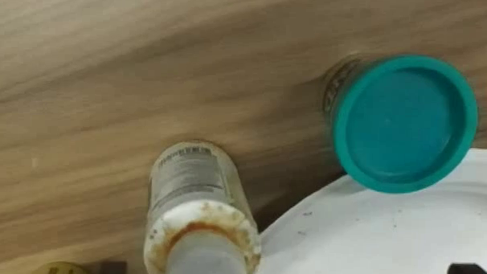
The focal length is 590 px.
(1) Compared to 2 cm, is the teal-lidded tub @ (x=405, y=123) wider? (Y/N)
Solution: Y
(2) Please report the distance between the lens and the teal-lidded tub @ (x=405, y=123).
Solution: 212 mm
